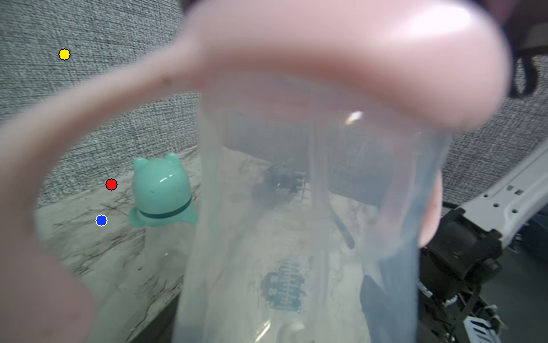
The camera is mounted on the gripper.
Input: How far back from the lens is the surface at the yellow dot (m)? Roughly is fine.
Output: 0.38 meters.
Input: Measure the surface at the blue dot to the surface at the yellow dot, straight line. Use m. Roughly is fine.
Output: 0.32 meters.
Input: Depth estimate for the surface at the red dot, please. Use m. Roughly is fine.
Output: 0.46 meters.
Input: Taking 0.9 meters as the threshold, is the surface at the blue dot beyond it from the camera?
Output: No.
